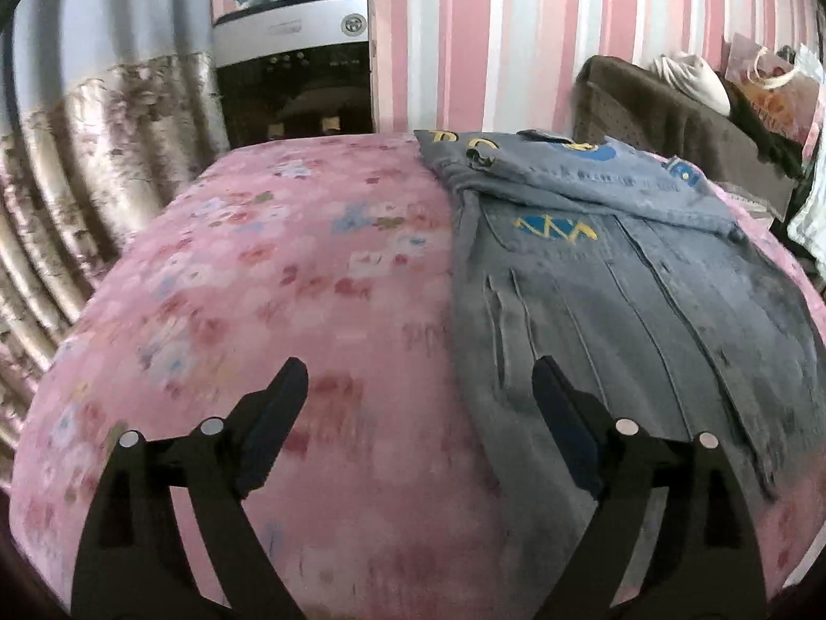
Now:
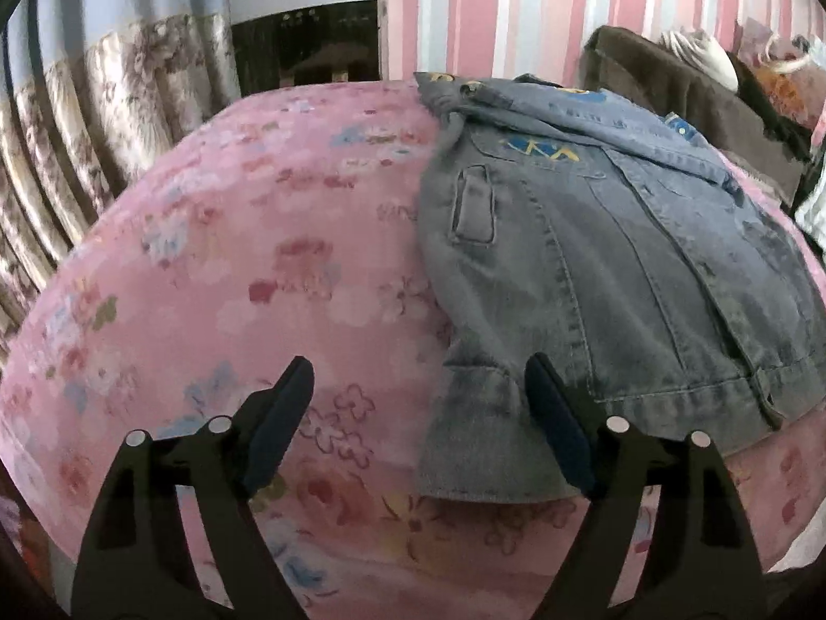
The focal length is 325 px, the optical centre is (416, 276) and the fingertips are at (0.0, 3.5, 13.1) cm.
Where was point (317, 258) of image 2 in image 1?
[347, 404]
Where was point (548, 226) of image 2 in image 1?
[582, 344]
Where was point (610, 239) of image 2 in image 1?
[638, 345]
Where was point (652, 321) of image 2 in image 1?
[676, 433]
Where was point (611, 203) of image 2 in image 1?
[635, 294]
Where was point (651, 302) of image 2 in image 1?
[677, 416]
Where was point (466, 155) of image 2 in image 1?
[487, 251]
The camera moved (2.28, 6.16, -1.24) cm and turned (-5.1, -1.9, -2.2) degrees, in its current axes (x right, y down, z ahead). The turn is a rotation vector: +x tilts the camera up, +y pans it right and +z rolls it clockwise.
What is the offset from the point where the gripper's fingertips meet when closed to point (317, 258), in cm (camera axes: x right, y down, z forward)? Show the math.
Same point in image 1: (347, 404)
Lens distortion: small
With the camera's turn undone = (347, 404) rotated by (5.1, 1.9, 2.2) degrees = (356, 369)
Disparity in y = 369 − 258 = 111 px
Pixels from centre = 369 − 276 = 93 px
Depth = (focal length × move down − pixels from centre × move ahead) ÷ disparity = (325 × 6.16 − 93 × (-1.24)) ÷ 111 = (2002 − (-115.32)) ÷ 111 = 2117.32 ÷ 111 = 19.1 cm
Right of the camera ≈ -6.1 cm
Down from the camera ≈ -1.1 cm
Offset = (right, down, depth) − fingertips = (-6.1, -1.1, 19.1) − (0.0, 3.5, 13.1) = (-6.1, -4.6, 6.0) cm
Between the fingers? no
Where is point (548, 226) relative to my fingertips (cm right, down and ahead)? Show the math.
Same point in image 1: (582, 344)
Lens distortion: too large to triangulate
Depth by eye ≈ 18.6 cm
Right of the camera ≈ 8.1 cm
Down from the camera ≈ -3.1 cm
Offset = (right, down, depth) − fingertips = (8.1, -3.1, 18.6) − (0.0, 3.5, 13.1) = (8.1, -6.6, 5.5) cm
Between the fingers? no
